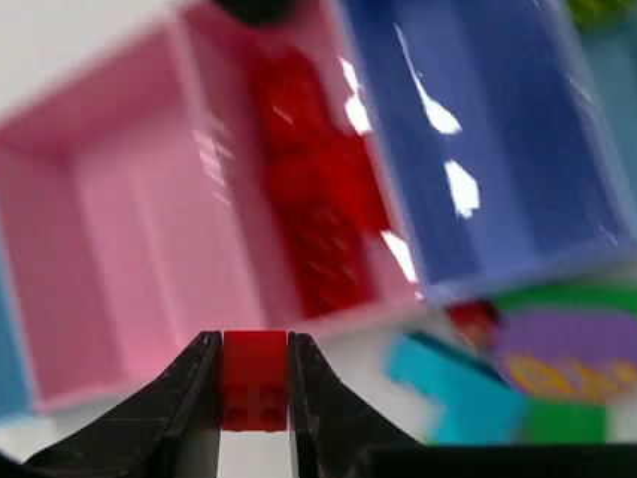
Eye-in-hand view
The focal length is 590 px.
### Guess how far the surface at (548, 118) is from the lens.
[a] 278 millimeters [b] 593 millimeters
[a] 278 millimeters

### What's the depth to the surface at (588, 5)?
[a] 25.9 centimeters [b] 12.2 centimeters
[a] 25.9 centimeters

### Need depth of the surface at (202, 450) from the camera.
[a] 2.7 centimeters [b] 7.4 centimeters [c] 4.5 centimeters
[b] 7.4 centimeters

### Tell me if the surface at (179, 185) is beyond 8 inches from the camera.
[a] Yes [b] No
[a] Yes

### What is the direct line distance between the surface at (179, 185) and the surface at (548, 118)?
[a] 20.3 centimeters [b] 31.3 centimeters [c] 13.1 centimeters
[a] 20.3 centimeters

